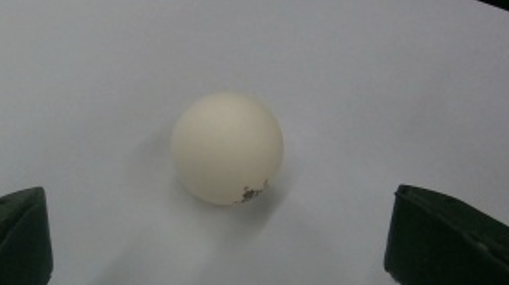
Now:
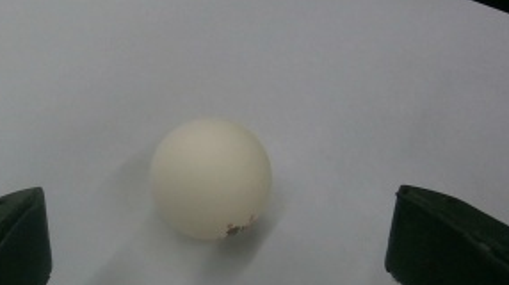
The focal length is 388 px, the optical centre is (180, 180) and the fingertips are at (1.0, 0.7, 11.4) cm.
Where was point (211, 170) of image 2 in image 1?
[229, 138]
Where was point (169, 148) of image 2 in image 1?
[190, 120]
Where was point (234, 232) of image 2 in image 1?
[249, 196]
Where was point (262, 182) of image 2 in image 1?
[276, 151]
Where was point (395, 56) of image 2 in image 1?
[396, 48]
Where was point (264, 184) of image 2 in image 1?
[277, 154]
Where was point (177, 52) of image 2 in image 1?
[187, 42]
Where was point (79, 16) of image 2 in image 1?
[91, 12]
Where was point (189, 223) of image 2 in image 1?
[208, 190]
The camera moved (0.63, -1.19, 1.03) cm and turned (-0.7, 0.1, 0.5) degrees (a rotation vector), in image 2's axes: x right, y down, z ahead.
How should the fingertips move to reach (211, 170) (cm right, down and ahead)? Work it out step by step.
Same point in image 1: (229, 138)
Lens distortion: small
With the camera's turn undone = (229, 138) rotated by (0.7, -0.1, -0.5) degrees = (228, 133)
Disparity in y = 133 - 170 = -37 px
Pixels from centre = 133 - 180 = -47 px
Depth = (focal length × move down - pixels from centre × move ahead) / disparity = (388 × (-1.19) - (-47) × 1.03) / (-37) = (-461.72 - (-48.41)) / (-37) = -413.31 / (-37) = 11.2 cm
Right of the camera = (x - centre x) × depth / focal length = (211 - 180) × 11.2 / 388 = 0.9 cm
Down from the camera = (y - centre y) × depth / focal length = (170 - 180) × 11.2 / 388 = -0.3 cm
Offset = (right, down, depth) - fingertips = (0.9, -0.3, 11.2) - (1.0, 0.7, 11.4) = (-0.1, -1.0, -0.2) cm
Would the fingertips close on that exact spot? maybe
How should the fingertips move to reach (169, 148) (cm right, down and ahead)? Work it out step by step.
Same point in image 1: (190, 120)
Lens distortion: small
With the camera's turn undone = (190, 120) rotated by (0.7, -0.1, -0.5) degrees = (189, 115)
Disparity in y = 115 - 148 = -33 px
Pixels from centre = 115 - 180 = -65 px
Depth = (focal length × move down - pixels from centre × move ahead) / disparity = (388 × (-1.19) - (-65) × 1.03) / (-33) = (-461.72 - (-66.95)) / (-33) = -394.77 / (-33) = 12.0 cm
Right of the camera = (x - centre x) × depth / focal length = (169 - 180) × 12.0 / 388 = -0.3 cm
Down from the camera = (y - centre y) × depth / focal length = (148 - 180) × 12.0 / 388 = -1.0 cm
Offset = (right, down, depth) - fingertips = (-0.3, -1.0, 12.0) - (1.0, 0.7, 11.4) = (-1.3, -1.7, 0.6) cm
Would the fingertips close on that exact spot? maybe
